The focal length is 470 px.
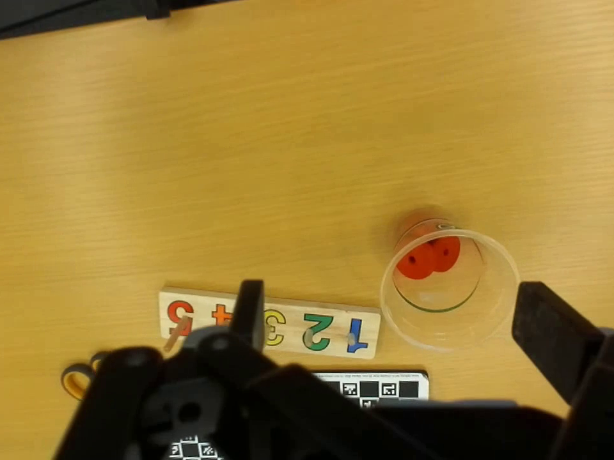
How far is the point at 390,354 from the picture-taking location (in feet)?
1.579

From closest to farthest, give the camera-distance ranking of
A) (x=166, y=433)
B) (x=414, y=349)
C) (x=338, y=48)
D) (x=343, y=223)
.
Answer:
(x=166, y=433)
(x=338, y=48)
(x=343, y=223)
(x=414, y=349)

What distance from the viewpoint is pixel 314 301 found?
0.463 metres

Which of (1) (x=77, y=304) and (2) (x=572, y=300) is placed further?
(1) (x=77, y=304)

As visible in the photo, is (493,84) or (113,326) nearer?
(493,84)

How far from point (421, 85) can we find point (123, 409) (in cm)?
34.6

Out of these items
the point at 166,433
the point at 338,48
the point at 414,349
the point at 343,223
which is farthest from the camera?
the point at 414,349

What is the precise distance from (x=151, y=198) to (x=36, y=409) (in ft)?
1.027

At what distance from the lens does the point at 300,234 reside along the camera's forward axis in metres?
0.436

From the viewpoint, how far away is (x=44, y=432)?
1.811 ft

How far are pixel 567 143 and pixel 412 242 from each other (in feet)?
0.510

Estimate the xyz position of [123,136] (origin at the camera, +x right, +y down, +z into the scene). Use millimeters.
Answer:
(-161, -82, 410)

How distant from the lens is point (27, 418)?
0.548 m

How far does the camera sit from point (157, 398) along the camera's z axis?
10.2 cm

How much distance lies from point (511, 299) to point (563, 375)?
1.108 feet

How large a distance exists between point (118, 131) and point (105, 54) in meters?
0.063

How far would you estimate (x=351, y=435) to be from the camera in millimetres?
78

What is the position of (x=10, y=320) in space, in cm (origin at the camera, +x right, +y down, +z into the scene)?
(-31.7, 9.7, 49.8)

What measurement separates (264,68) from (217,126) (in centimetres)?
6.3

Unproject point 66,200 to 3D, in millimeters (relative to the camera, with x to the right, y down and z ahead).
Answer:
(-226, -27, 439)

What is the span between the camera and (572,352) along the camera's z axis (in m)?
0.128

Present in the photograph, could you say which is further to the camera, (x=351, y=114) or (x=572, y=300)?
(x=572, y=300)

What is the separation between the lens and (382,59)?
370mm
